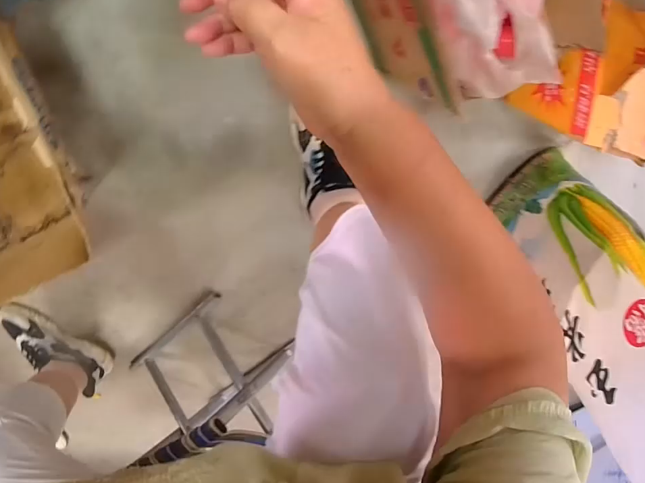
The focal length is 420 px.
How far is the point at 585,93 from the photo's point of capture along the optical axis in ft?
1.503

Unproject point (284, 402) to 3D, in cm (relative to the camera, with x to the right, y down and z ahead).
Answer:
(-2.6, 13.8, 33.8)

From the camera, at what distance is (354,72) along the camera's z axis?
0.207 m

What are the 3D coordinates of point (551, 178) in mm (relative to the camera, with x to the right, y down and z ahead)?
(420, -98, 661)

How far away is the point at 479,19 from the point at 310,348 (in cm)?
30.9

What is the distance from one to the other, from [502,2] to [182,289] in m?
0.671

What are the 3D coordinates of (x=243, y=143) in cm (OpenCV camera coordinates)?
(-11.7, -14.7, 60.5)

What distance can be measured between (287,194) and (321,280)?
0.286 meters

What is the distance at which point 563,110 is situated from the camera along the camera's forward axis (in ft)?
1.667

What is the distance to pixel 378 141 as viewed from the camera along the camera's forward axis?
0.218 meters

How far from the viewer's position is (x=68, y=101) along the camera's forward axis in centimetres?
49.4

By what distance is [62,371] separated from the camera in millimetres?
631

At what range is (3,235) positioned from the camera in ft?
1.658

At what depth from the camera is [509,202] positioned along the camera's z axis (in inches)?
27.43

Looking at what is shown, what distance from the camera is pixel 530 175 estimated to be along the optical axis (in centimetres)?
70.1
